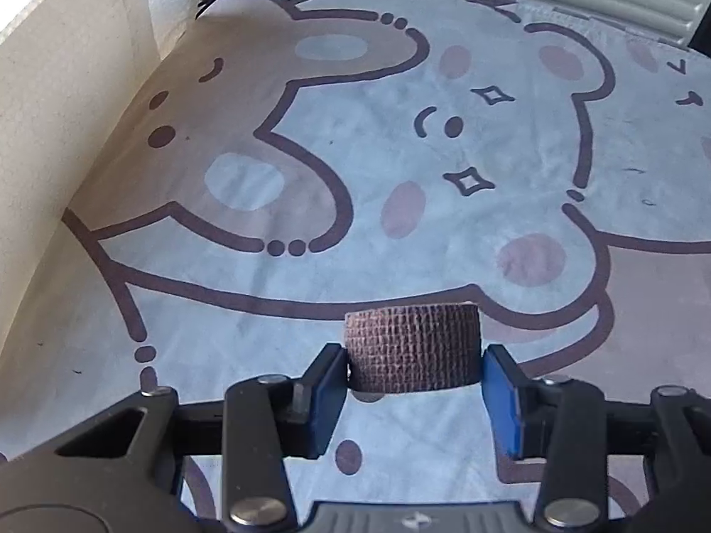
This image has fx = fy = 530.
How wide does the brown bandage roll measure? Use millimeters. Leave out the unit. 24
what is distance of the brown bandage roll to the camera
Use millimeters. Leave out the unit. 143
Guess the length of the brown bandage roll. Use millimeters. Leave out the unit. 37
